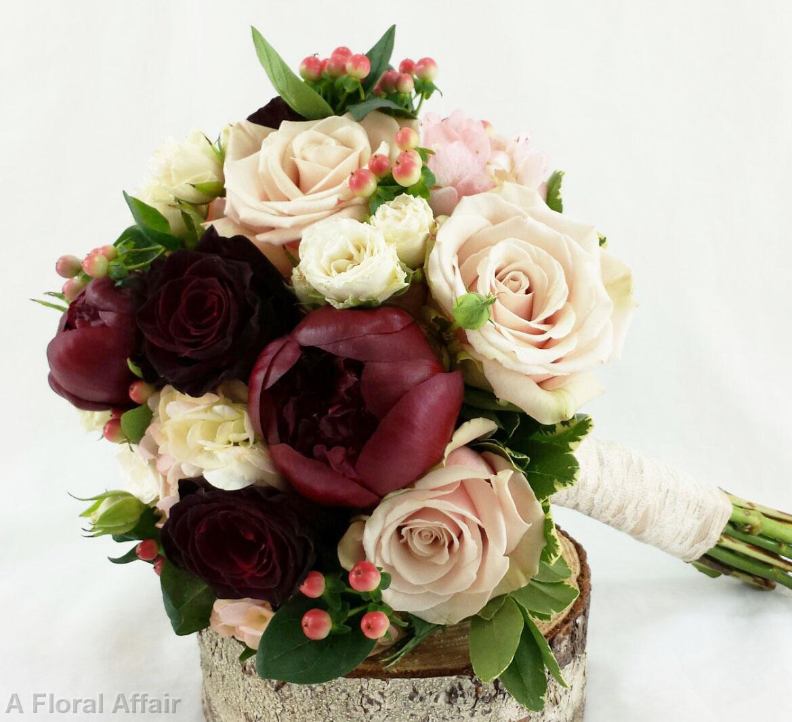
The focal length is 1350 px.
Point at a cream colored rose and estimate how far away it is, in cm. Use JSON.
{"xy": [532, 299], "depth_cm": 52.9}
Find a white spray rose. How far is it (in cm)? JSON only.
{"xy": [347, 264], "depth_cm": 51.2}
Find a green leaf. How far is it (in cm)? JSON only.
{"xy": [306, 651], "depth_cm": 52.5}
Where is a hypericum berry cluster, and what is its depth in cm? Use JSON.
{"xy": [341, 607], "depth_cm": 52.5}
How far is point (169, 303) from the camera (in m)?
0.521
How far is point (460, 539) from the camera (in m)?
0.527
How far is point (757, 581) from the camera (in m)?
0.791
